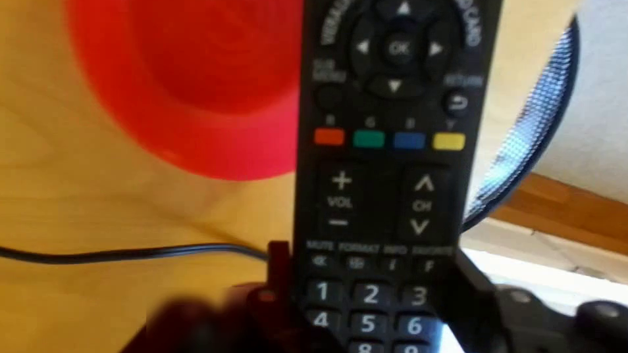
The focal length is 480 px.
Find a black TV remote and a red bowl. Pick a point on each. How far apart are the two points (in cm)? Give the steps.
Black TV remote: pixel (398, 33), depth ≈ 11.9 cm
Red bowl: pixel (187, 43), depth ≈ 21.1 cm
Offset across the image ≈ 7.4 cm
Depth offset = 21.1 - 11.9 = 9.2 cm
Distance = sqrt(offset across the image^2 + depth offset^2) = sqrt(7.4^2 + 9.2^2) = 11.8 cm
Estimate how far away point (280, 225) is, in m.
0.261
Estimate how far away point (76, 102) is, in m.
0.214
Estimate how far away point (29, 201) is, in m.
0.231
